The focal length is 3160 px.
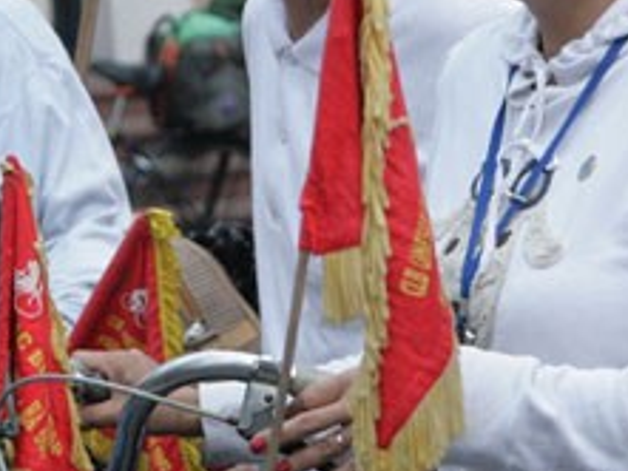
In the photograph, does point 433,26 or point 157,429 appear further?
point 433,26

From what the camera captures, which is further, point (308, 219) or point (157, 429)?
point (157, 429)

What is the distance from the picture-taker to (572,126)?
3.91m

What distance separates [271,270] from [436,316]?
1.54 m

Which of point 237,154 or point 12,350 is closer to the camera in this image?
point 12,350

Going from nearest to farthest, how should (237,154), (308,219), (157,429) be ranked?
(308,219), (157,429), (237,154)

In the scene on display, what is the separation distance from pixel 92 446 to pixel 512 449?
1227 millimetres

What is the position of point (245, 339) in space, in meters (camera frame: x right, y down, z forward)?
(-0.11, 0.17, 5.32)

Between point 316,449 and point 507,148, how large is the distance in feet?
1.81

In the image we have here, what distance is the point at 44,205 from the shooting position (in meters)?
5.22

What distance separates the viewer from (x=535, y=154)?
12.9 ft

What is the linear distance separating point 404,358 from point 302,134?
1536 mm

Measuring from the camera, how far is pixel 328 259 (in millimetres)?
3287

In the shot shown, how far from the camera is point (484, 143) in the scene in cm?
410

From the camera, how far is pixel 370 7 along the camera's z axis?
128 inches

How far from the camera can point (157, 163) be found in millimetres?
12294

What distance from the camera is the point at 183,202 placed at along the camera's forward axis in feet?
39.7

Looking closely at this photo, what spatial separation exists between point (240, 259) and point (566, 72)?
13.5 feet

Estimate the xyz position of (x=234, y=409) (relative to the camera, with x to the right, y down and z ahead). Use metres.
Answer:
(-0.10, 0.22, 3.93)

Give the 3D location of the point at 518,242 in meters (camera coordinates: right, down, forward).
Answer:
(0.25, 0.01, 3.84)

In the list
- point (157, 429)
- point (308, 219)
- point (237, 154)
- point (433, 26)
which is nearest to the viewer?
point (308, 219)

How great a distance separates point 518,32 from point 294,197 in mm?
683

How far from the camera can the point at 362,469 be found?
324 centimetres
